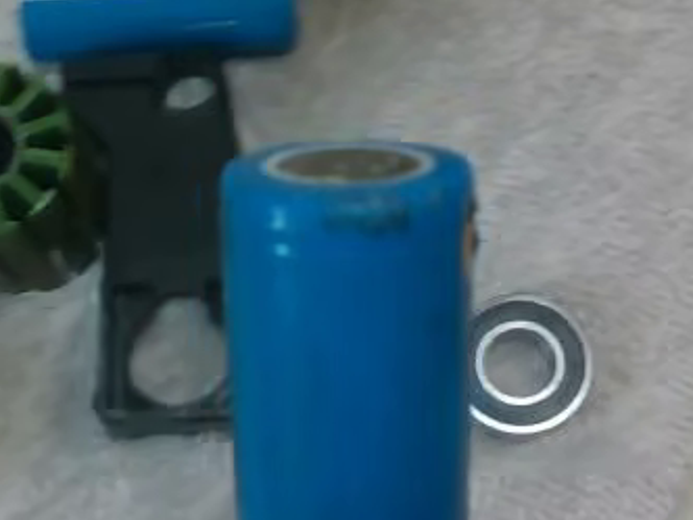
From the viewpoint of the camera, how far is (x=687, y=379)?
0.918ft

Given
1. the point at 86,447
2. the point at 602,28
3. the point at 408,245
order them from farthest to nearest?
1. the point at 602,28
2. the point at 86,447
3. the point at 408,245

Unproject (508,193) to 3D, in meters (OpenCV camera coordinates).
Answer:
(0.037, -0.015, 0.295)

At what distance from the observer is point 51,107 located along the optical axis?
27.2 centimetres

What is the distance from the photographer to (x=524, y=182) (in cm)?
29.6

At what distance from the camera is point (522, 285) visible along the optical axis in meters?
0.289

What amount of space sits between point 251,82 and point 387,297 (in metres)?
0.240

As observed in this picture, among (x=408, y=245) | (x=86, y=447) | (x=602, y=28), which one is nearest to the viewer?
(x=408, y=245)

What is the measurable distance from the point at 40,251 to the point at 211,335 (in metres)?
0.042

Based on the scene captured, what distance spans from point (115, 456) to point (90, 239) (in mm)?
49

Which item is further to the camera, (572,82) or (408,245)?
(572,82)

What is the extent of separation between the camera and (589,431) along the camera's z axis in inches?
10.92

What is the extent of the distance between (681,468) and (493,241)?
6.5 centimetres

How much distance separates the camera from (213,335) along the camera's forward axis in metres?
0.285

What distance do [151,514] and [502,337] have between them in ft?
0.286

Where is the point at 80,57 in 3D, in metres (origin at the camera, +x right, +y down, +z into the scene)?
(-0.063, -0.048, 0.301)

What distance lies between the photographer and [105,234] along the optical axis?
285mm

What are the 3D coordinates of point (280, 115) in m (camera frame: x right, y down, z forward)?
(-0.016, -0.034, 0.305)

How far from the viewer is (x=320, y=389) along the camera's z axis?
0.075 m

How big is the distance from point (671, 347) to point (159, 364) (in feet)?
0.372

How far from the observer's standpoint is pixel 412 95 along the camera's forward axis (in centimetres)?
30.4

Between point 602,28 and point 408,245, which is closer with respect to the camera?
point 408,245
